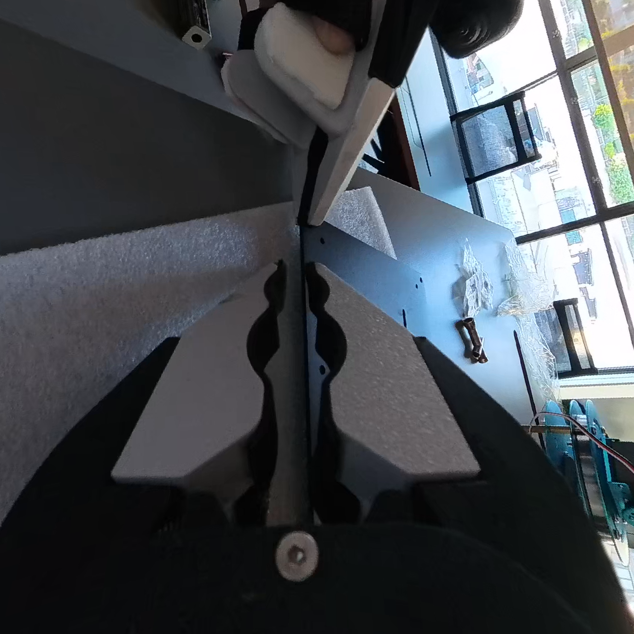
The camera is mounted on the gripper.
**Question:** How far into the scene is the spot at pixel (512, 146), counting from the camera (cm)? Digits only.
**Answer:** 225.4

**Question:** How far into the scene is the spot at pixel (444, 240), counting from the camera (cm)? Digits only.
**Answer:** 35.4

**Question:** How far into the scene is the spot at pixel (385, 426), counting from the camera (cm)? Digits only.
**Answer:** 7.4

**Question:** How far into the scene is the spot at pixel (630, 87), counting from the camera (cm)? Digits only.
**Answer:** 270.9

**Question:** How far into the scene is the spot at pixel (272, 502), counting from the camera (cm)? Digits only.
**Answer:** 13.7

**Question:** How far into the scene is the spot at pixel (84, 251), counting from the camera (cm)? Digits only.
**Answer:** 10.2

